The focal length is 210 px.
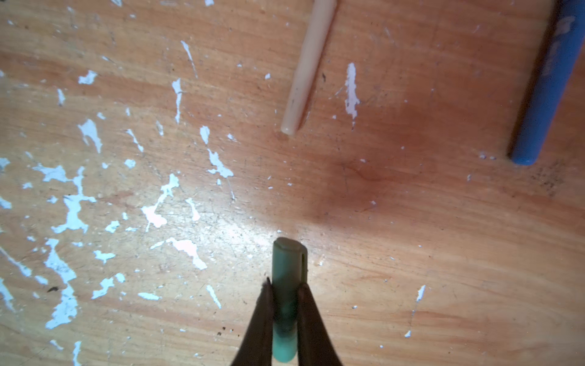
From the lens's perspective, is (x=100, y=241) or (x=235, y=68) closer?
(x=235, y=68)

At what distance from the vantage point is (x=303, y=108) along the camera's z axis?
11.7 cm

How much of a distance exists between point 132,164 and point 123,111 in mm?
30

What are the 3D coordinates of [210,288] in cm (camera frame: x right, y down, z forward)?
(-5.4, 7.5, 14.6)

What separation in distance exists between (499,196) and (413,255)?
0.211ft

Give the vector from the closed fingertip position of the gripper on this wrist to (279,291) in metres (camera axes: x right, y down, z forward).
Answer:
(-0.001, -0.006, -0.008)

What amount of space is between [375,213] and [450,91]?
0.264 ft

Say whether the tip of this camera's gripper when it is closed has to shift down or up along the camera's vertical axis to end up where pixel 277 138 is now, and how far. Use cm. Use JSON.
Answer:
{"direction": "up", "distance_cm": 7.3}

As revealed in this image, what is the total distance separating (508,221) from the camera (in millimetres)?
136

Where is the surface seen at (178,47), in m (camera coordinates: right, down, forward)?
(-0.061, -0.069, 0.116)

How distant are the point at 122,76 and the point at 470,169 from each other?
21.8cm

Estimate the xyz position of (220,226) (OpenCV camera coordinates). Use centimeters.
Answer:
(-4.4, 3.1, 13.7)

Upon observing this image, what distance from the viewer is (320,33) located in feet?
0.363

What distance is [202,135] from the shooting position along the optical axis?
12.6 centimetres

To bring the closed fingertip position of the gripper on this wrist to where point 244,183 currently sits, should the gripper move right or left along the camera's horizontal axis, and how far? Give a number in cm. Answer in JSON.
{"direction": "left", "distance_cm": 2.6}

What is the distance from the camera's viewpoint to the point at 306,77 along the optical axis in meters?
0.113

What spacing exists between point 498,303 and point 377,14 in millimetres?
201

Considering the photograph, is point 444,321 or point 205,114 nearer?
point 205,114

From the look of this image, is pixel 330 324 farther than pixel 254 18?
Yes

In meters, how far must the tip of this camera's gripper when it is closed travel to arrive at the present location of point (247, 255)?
0.053

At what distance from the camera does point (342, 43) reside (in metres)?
0.116

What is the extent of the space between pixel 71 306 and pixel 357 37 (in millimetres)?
257

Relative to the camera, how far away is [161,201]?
0.134 m

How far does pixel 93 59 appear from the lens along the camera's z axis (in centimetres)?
11.8

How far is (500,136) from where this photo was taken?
12.5cm
